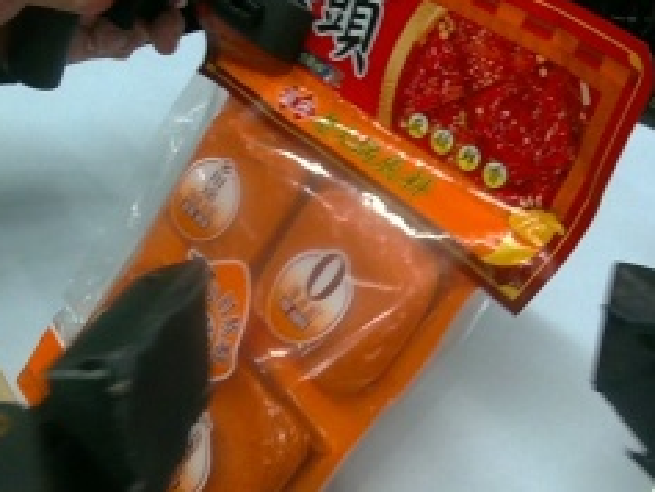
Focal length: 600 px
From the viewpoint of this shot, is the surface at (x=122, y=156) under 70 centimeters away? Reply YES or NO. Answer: YES
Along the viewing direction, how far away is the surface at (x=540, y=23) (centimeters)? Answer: approx. 18.2 centimeters
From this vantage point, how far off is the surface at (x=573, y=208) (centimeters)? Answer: approx. 18.5 centimeters
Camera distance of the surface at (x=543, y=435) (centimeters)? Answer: approx. 27.1 centimeters
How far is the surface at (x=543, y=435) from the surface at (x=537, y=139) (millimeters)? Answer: approx. 150 millimeters
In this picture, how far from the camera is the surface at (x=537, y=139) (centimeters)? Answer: approx. 18.9 centimeters
